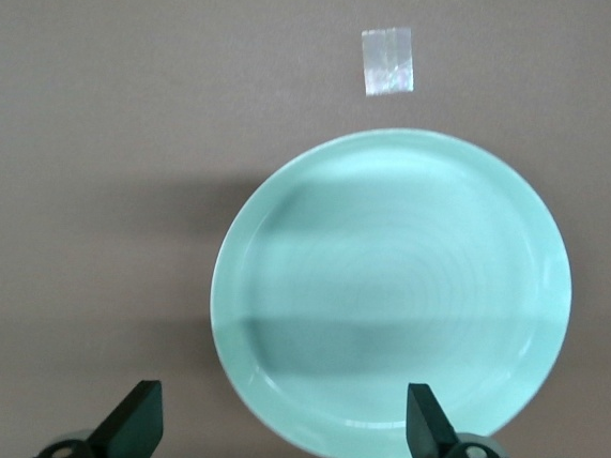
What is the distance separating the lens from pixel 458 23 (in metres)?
0.199

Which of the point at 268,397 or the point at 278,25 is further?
the point at 268,397

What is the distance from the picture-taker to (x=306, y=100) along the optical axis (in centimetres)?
20.8

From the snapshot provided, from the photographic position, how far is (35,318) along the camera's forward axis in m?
0.236

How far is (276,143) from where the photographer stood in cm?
21.3

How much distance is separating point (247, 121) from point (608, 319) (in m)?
0.229

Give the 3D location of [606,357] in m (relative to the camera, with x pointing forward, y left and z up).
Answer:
(0.236, -0.175, -0.075)

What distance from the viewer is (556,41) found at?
0.653 ft

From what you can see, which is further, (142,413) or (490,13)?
(490,13)

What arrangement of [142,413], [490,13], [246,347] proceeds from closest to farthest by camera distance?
[142,413] < [490,13] < [246,347]

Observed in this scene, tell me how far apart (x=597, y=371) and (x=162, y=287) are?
25.7 cm

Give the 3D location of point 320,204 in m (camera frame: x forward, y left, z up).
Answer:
(0.218, -0.008, 0.013)

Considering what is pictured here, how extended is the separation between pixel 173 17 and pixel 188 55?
1.8 cm

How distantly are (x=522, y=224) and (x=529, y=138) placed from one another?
0.044 metres

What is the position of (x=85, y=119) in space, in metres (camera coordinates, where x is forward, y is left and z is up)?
(0.212, 0.112, 0.056)

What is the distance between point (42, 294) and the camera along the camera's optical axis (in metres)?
0.233

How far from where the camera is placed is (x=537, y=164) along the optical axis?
0.213m

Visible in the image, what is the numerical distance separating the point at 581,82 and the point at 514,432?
0.665 feet

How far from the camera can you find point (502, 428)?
0.814 ft

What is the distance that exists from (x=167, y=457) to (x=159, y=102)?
21.2 centimetres

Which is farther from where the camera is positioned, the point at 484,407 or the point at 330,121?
the point at 484,407

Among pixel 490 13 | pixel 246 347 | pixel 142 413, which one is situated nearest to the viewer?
pixel 142 413

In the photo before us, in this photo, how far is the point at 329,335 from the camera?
0.235 m
